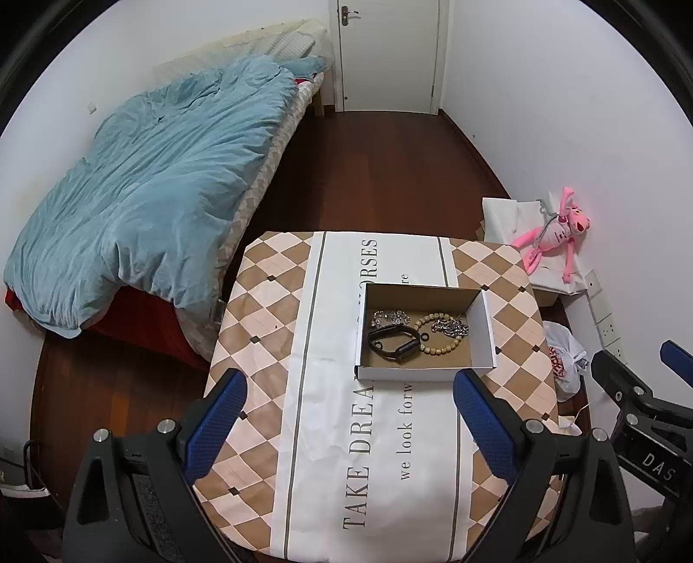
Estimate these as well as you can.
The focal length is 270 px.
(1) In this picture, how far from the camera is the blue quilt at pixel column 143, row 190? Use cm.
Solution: about 38.0 cm
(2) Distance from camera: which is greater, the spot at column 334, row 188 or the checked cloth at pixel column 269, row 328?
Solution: the spot at column 334, row 188
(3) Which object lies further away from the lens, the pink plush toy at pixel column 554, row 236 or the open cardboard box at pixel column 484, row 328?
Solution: the pink plush toy
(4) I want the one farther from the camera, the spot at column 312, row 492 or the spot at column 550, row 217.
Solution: the spot at column 550, row 217
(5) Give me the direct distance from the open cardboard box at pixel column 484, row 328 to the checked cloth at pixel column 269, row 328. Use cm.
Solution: about 32.5 cm
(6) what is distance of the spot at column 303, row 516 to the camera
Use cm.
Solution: about 25.8 cm
